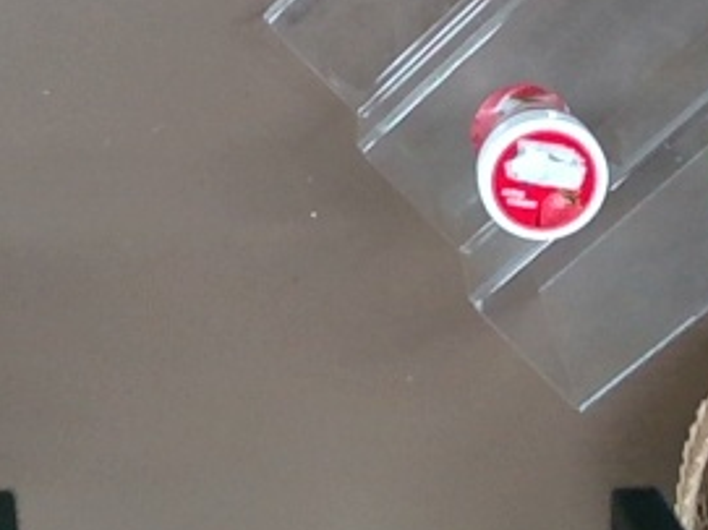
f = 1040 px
The camera is separated from the spot at [95, 186] by 625 mm.
By my estimate, the spot at [11, 178] is 626 mm from the camera.
The spot at [113, 171] is at a depth of 620 mm.
The spot at [244, 442] appears at a camera distance of 684 mm.
